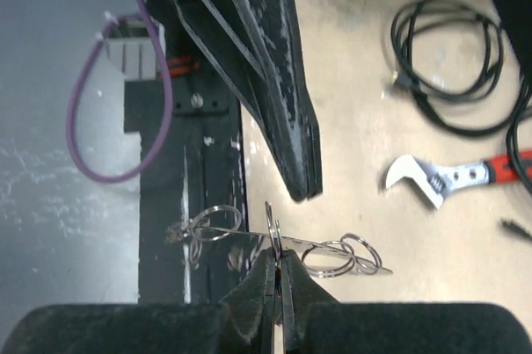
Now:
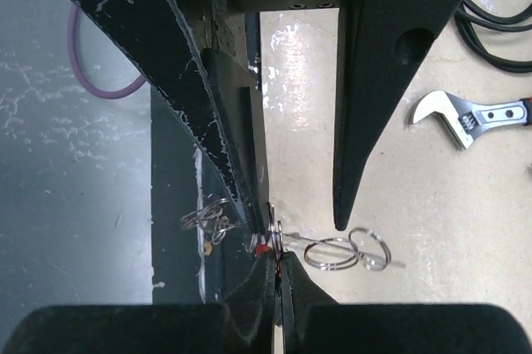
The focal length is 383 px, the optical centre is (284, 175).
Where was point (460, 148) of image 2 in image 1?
[432, 209]
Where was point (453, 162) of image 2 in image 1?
[428, 222]
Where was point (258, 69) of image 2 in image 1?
[240, 146]
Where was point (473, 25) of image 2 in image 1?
[429, 99]
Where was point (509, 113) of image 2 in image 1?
[472, 174]
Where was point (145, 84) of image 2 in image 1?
[135, 163]
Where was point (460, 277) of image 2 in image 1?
hidden
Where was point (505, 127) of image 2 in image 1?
[470, 187]
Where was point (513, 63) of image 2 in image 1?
[469, 129]
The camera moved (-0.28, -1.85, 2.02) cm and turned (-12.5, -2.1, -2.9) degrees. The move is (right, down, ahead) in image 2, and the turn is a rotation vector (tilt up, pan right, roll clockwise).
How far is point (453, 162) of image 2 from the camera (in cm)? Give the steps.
Same point in image 1: (428, 222)
Lens distortion: small
With the camera's turn undone = (428, 222) rotated by (12.5, 2.1, 2.9) degrees = (443, 146)
Parallax in y = 146 - 162 = -16 px
Pixels from centre = 146 - 175 = -29 px
Depth = (focal length * move down - pixels from centre * move ahead) / parallax = (383 * (-1.85) - (-29) * 2.02) / (-16) = (-708.55 - (-58.58)) / (-16) = -649.97 / (-16) = 40.6 cm
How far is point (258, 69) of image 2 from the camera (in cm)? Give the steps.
Same point in image 1: (240, 146)
Lens distortion: small
With the camera's turn undone = (240, 146) rotated by (12.5, 2.1, 2.9) degrees = (256, 57)
Parallax in y = 57 - 69 = -12 px
Pixels from centre = 57 - 175 = -118 px
Depth = (focal length * move down - pixels from centre * move ahead) / parallax = (383 * (-1.85) - (-118) * 2.02) / (-12) = (-708.55 - (-238.36)) / (-12) = -470.19 / (-12) = 39.2 cm
